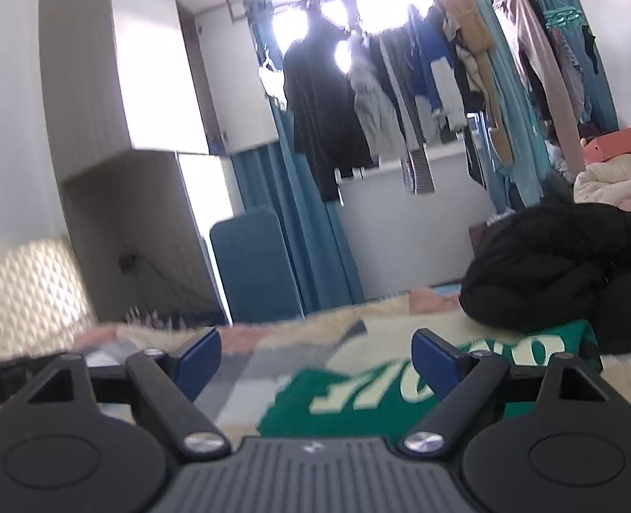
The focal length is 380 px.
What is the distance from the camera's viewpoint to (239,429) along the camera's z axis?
673mm

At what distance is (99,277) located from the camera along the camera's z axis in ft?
5.197

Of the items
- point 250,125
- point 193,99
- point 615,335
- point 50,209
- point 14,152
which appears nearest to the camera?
point 615,335

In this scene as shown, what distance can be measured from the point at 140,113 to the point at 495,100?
1563mm

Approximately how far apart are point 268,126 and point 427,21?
1.359 m

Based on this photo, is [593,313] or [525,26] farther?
[525,26]

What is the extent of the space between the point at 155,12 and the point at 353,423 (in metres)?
2.157

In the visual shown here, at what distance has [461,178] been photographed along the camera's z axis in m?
2.467

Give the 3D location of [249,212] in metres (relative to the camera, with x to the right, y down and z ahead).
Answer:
(-0.317, -0.210, 1.776)

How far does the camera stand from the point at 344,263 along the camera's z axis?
8.449 ft

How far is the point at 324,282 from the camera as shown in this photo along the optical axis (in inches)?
101.14

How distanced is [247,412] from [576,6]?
2.747m

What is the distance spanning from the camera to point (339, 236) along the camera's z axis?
2.552 meters

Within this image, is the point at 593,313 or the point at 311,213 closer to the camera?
the point at 593,313

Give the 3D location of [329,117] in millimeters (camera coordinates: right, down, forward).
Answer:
(60, -593, 1533)

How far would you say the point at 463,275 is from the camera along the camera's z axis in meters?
2.596

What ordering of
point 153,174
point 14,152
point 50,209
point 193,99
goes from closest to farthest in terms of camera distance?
1. point 14,152
2. point 50,209
3. point 153,174
4. point 193,99

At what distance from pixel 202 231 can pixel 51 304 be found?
33.15 inches

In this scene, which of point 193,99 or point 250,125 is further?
point 250,125

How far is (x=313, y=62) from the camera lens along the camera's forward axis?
1476 millimetres

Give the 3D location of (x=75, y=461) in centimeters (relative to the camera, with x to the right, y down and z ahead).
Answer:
(-3.9, 3.4, 4.5)

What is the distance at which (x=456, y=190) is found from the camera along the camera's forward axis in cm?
248.9

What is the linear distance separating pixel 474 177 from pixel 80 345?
1848mm
